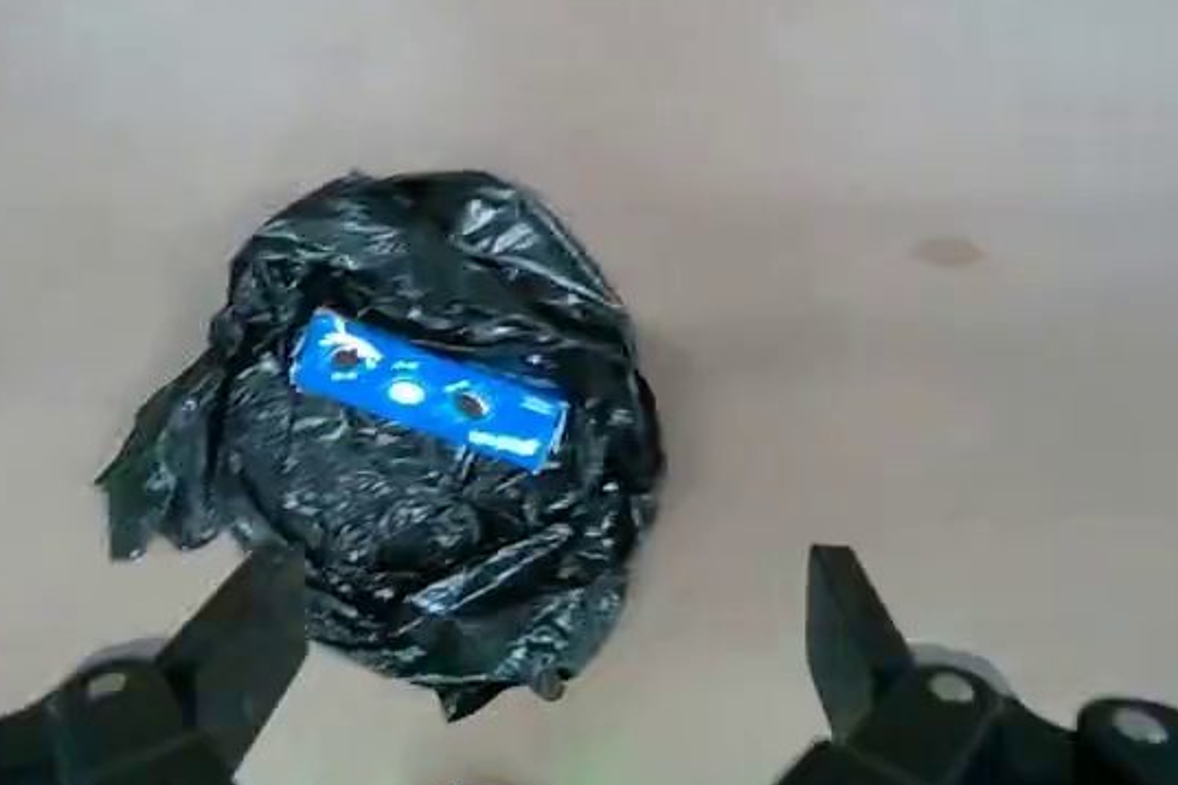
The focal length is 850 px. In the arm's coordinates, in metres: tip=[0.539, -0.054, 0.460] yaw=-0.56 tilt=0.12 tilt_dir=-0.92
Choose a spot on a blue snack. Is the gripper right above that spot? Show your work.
Blue snack: at (428, 391)
Going straight down, the gripper lands at: (537, 251)
Error right in the picture ≈ -0.073 m
Error up in the picture ≈ -0.088 m
Picture right, in the arm's axes = (cos(yaw), sin(yaw)) = (cos(-0.56), sin(-0.56)) = (0.847, -0.531)
Picture up, in the arm's axes = (-sin(yaw), cos(yaw)) = (0.531, 0.847)
Move = error right * picture right + error up * picture up = -0.073 * (0.847, -0.531) + (-0.088) * (0.531, 0.847) = (-0.109, -0.036) m
Target = tip + move = (0.539, -0.054) + (-0.109, -0.036) = (0.430, -0.090) m
Length of the move = sqrt((-0.109)^2 + (-0.036)^2) = 0.115 m
Lined up (within 0.02 m)? 0.115 >= 0.02, so no
